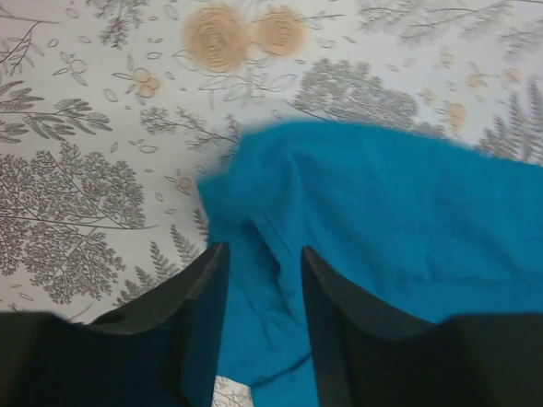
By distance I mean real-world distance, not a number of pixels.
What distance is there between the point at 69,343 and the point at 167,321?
0.032 m

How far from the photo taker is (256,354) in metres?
0.265

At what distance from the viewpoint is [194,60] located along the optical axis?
8.92 inches

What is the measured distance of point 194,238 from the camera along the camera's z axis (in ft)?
0.817

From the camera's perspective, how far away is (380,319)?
0.239 ft

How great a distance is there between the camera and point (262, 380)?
0.908 feet

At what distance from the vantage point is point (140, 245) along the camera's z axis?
243 millimetres

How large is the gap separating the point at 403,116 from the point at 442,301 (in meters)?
0.148

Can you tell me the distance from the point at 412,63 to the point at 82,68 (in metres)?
0.217

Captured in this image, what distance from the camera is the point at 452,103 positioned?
0.266 metres

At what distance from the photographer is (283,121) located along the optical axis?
9.63 inches

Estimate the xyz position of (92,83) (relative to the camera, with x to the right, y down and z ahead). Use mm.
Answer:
(-109, -73, 218)

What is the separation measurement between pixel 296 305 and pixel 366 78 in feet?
0.536

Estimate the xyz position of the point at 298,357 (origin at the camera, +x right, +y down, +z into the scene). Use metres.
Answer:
(0.020, 0.117, 0.272)

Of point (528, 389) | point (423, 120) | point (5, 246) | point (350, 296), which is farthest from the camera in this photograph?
point (423, 120)

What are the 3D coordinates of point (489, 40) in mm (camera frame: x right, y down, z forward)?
(157, -117, 262)

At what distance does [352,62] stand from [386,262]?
5.65 inches

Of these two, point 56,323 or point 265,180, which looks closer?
point 56,323

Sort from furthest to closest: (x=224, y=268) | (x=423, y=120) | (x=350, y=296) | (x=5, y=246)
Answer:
(x=423, y=120), (x=5, y=246), (x=224, y=268), (x=350, y=296)

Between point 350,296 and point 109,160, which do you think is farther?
point 109,160

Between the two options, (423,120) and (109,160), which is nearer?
(109,160)

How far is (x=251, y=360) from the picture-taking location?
266 mm

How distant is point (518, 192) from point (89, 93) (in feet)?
1.020
